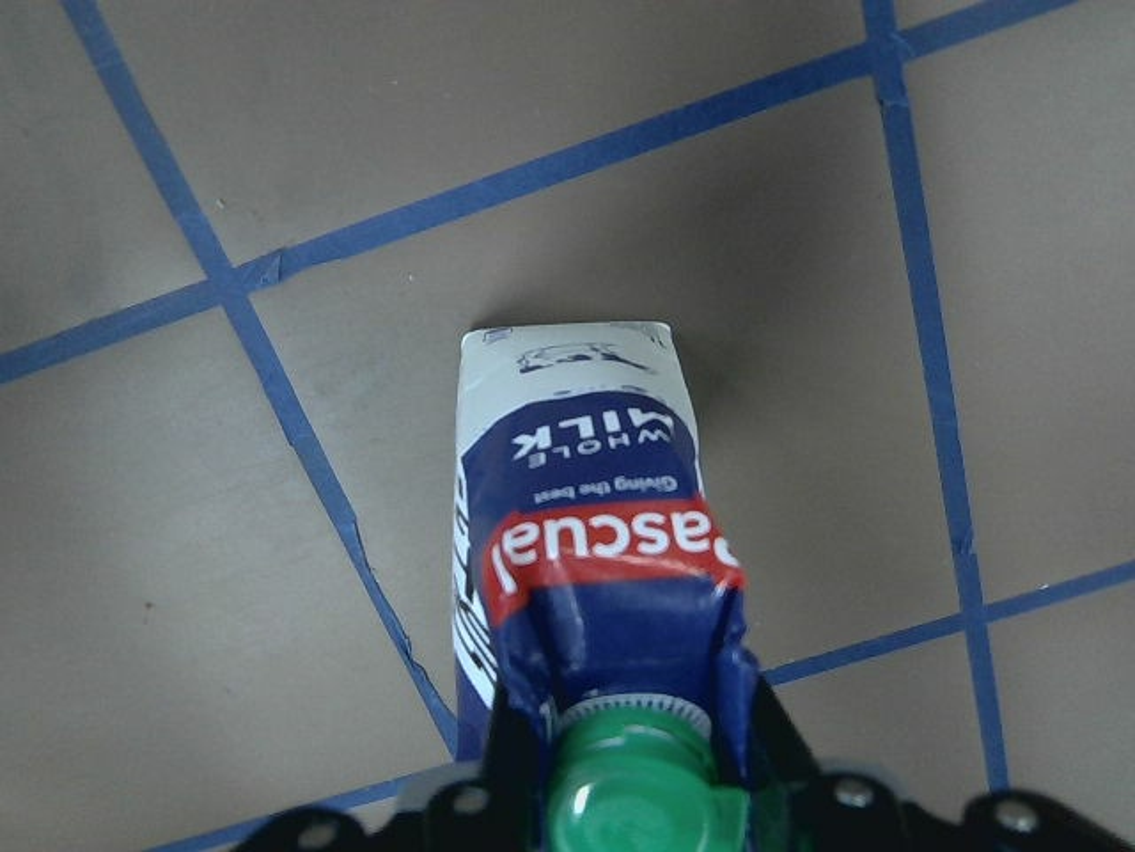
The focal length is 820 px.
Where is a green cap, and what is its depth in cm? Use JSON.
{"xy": [635, 773], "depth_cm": 13.1}
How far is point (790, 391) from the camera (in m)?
0.314
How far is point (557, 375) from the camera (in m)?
0.209
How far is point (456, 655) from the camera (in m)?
0.216
